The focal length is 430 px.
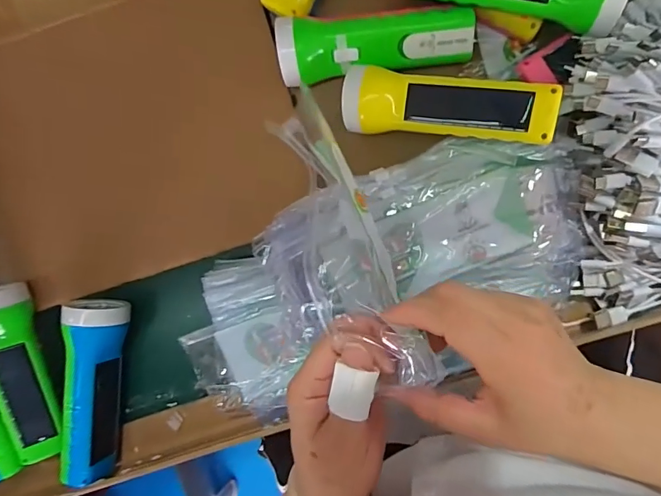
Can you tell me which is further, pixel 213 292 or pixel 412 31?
pixel 213 292

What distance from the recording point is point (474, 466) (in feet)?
0.919

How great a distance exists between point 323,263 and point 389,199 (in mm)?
76

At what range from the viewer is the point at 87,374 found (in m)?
0.409

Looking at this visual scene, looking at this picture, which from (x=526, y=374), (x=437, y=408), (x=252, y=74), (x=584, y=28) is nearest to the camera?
(x=526, y=374)

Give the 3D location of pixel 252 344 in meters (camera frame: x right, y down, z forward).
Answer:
(-0.069, 0.086, 0.389)

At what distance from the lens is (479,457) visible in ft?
0.948

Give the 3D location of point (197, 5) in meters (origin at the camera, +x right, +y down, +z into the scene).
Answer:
(-0.138, -0.254, 0.471)

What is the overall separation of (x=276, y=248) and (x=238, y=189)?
9.53 inches

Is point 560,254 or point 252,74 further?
point 252,74

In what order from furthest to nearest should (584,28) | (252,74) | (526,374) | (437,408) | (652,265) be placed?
1. (252,74)
2. (652,265)
3. (584,28)
4. (437,408)
5. (526,374)

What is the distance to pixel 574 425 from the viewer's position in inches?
9.08

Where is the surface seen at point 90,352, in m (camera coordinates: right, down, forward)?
(-0.217, 0.095, 0.408)

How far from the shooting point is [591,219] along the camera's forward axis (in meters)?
0.351

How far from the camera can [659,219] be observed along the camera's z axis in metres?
0.301

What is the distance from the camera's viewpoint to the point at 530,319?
0.225 m

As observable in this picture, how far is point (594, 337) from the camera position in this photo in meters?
0.348

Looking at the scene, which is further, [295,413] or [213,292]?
[213,292]

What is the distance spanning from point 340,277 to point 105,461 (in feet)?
0.946

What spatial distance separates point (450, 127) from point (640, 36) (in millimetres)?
142

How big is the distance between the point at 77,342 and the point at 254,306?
0.163 meters

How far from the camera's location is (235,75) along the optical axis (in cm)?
53.5

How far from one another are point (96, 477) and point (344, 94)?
409mm
